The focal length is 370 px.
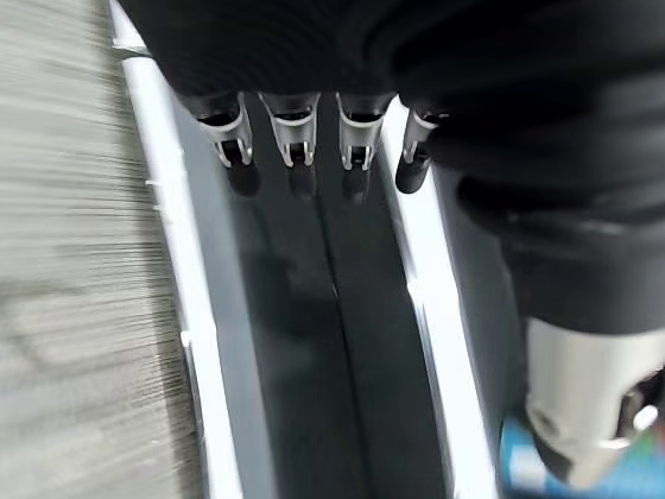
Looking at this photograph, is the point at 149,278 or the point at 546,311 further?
the point at 149,278

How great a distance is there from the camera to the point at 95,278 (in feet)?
2.082

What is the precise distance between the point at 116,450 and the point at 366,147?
2.210ft

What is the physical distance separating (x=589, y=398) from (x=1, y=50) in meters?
0.843

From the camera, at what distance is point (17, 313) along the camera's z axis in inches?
21.92

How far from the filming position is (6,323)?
54.5 centimetres

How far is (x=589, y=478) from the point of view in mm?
76

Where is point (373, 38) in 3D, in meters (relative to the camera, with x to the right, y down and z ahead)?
(0.006, -0.030, 0.056)

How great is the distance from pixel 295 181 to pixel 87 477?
0.639 metres

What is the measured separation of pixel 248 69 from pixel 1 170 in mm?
692

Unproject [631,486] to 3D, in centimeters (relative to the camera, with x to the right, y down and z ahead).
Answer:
(27.1, 21.5, 31.4)

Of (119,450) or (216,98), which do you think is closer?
(216,98)

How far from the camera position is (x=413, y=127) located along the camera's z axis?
140 millimetres

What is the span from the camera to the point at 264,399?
627 millimetres

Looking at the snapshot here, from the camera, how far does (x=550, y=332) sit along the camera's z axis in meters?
0.065

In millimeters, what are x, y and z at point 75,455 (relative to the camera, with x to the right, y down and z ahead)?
(-386, 311, 563)

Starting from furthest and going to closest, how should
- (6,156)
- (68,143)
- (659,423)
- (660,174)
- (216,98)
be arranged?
(68,143), (6,156), (659,423), (216,98), (660,174)

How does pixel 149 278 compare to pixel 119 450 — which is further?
pixel 149 278

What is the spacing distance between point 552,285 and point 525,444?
41.2cm

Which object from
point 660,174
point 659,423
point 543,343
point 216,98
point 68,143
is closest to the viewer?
point 660,174

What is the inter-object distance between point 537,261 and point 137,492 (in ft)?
2.507

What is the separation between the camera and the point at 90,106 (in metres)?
0.688

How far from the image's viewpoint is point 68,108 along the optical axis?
0.663 metres
